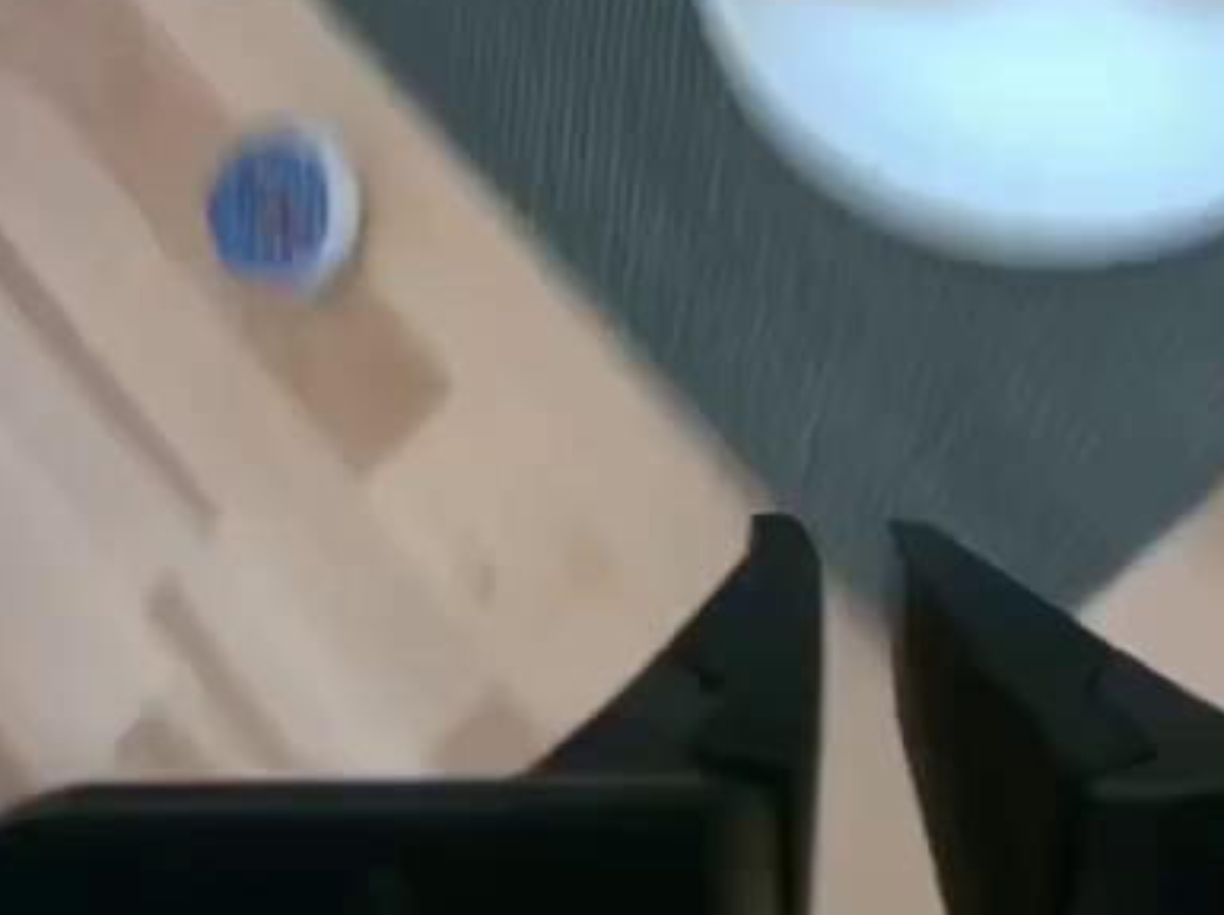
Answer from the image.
Q: How wide is the small blue donut from the gripper's point of view?
A: 2.7cm B: 4.6cm
A: B
Q: How far away does the small blue donut sit from the point where this was shot?
A: 50.5cm B: 31.0cm
A: B
